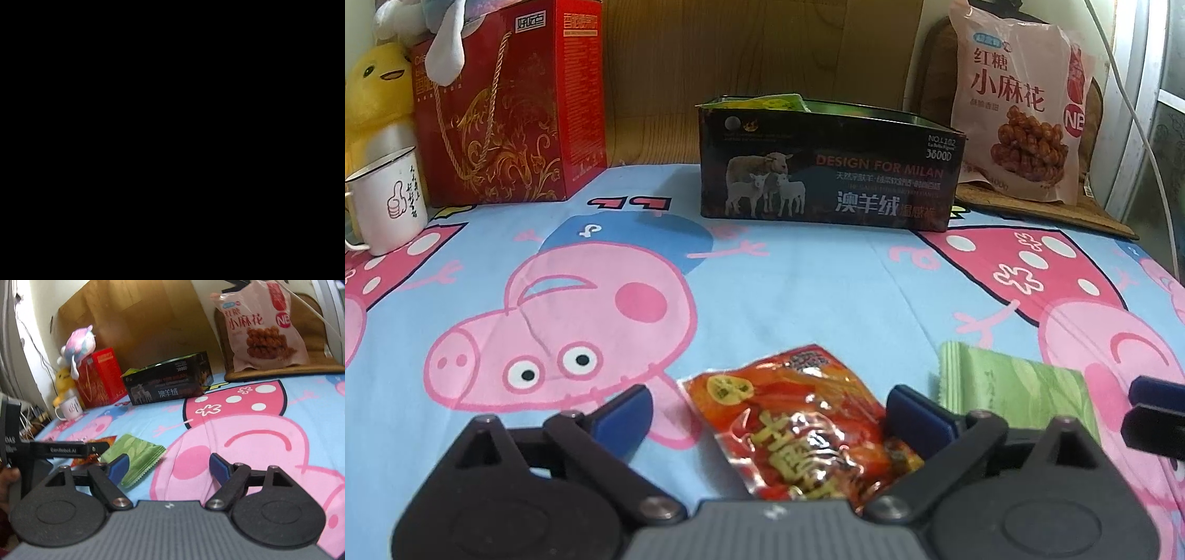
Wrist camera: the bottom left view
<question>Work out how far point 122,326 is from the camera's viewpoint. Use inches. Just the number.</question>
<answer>19.7</answer>
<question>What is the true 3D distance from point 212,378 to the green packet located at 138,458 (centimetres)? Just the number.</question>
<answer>30.5</answer>
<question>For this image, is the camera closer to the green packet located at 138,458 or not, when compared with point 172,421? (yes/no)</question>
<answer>Yes</answer>
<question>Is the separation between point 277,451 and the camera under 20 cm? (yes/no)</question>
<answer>Yes</answer>
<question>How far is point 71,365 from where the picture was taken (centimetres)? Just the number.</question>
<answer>49.6</answer>
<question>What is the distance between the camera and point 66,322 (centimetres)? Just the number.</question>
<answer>55.7</answer>
